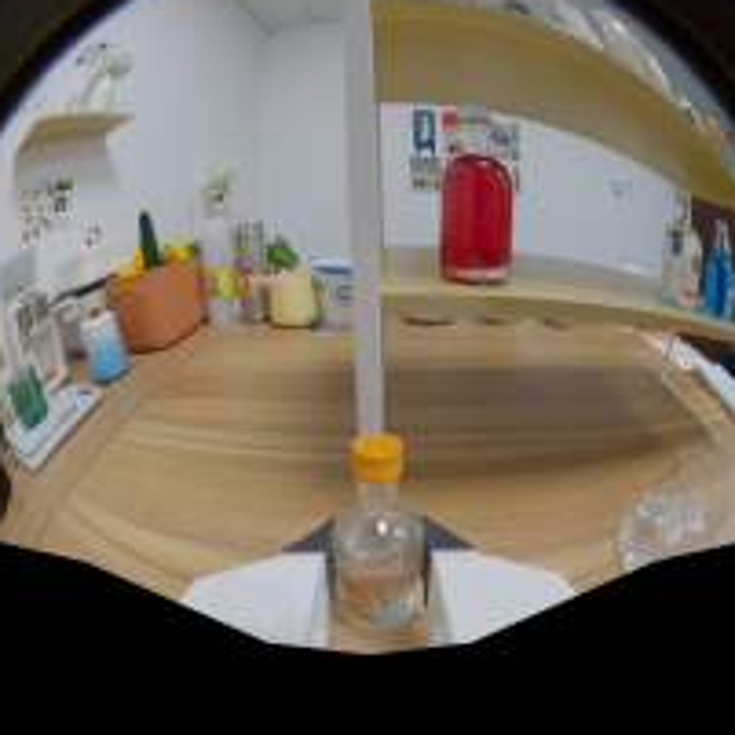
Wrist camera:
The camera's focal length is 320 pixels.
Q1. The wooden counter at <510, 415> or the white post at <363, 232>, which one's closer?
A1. The white post.

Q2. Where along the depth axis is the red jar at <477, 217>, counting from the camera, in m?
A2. 0.133m.

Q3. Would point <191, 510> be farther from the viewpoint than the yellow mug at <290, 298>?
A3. No.

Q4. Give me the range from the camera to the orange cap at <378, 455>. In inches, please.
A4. 3.6in.

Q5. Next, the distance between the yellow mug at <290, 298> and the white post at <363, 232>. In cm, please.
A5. 43.9cm.

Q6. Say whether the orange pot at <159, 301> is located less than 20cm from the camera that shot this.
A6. No.

